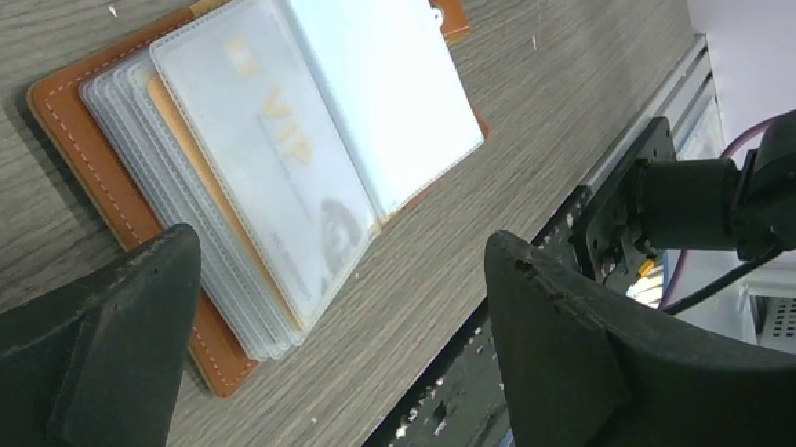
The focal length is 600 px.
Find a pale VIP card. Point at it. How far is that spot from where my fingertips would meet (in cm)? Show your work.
Where the fingertips would meet: pixel (340, 242), depth ≈ 14.9 cm
Pale VIP card: pixel (231, 64), depth ≈ 16.6 cm
Ahead = object depth - fingertip depth = 16.6 - 14.9 = 1.7 cm
Right of the fingertips ≈ -3.1 cm
Down from the fingertips ≈ -4.8 cm
Total distance = √(ahead² + right² + down²) = √(1.7² + (-3.1)² + (-4.8)²) = 6.0 cm
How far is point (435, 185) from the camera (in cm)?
26.5
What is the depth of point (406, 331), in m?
0.244
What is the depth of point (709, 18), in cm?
61.9
